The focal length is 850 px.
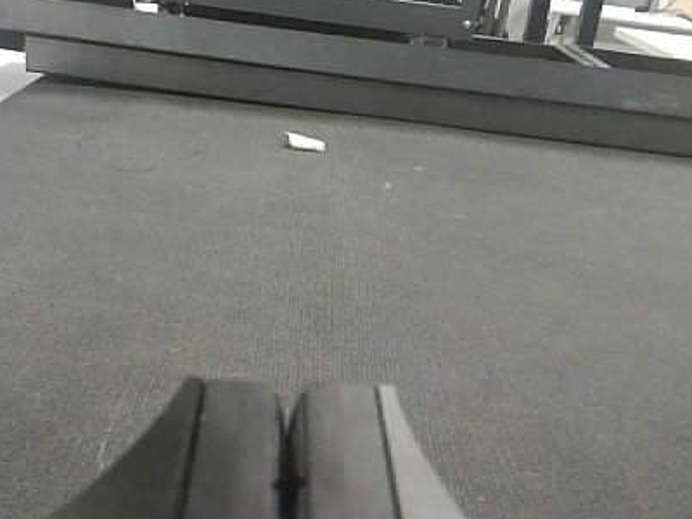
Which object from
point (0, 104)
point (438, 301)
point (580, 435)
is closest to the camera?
point (580, 435)

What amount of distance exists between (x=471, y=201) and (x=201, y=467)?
62.5cm

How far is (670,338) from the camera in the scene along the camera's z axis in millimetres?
518

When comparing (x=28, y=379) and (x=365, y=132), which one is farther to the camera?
(x=365, y=132)

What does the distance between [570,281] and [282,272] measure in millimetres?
193

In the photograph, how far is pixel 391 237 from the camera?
0.599 meters

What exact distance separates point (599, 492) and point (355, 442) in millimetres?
289

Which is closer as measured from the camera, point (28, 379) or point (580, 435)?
point (28, 379)

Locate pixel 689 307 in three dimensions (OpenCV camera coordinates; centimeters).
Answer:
(21.6, 3.0, 56.6)

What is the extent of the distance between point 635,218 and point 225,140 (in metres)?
0.353

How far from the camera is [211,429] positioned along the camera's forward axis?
3.93 inches

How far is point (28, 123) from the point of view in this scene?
74.1 centimetres

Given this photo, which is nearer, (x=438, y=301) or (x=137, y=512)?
(x=137, y=512)

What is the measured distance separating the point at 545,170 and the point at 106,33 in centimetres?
45.8

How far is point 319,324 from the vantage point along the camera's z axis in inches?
18.20

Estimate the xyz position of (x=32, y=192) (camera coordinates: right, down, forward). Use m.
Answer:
(-0.221, -0.047, 0.586)

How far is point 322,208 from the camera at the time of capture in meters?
0.633

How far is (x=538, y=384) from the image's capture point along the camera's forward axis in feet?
1.433

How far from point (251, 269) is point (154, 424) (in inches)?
16.34

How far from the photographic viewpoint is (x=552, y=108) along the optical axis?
914 millimetres

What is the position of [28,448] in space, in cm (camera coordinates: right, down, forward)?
(-12.3, 7.4, 32.3)

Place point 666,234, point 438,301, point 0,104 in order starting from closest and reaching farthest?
point 438,301 < point 666,234 < point 0,104

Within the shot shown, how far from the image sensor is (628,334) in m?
0.511
